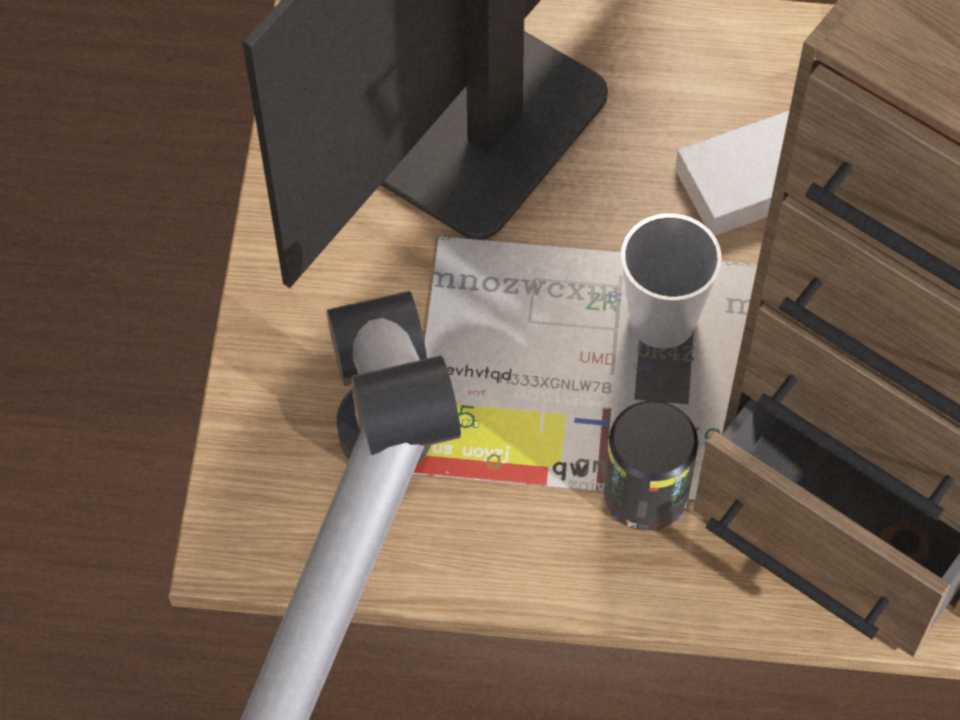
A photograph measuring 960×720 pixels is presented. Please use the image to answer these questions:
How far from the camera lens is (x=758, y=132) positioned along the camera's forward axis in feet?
6.80

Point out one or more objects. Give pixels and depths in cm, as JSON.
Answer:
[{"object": "cup", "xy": [669, 271], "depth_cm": 200.0}, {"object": "monitor", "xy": [383, 97], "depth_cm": 187.2}]

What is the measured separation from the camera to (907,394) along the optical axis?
1642 millimetres

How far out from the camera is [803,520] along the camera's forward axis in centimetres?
178.9

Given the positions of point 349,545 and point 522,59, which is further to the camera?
point 522,59

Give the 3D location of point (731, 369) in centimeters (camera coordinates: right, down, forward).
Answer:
(22.5, 0.9, 199.1)

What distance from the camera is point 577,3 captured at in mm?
2185

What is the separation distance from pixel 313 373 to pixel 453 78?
29.2cm

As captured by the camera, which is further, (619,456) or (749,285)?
(749,285)

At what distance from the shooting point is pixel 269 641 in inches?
112.74

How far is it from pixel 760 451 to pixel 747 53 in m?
0.43

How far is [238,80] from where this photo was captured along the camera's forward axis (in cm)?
327.5

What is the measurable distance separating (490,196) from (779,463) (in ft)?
1.23

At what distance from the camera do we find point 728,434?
182.5 centimetres

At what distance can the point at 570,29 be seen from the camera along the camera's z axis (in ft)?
7.12

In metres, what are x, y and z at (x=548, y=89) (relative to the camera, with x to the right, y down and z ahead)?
(0.065, -0.259, 2.125)

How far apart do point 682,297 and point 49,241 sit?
4.851 feet

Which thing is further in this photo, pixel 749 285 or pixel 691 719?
pixel 691 719
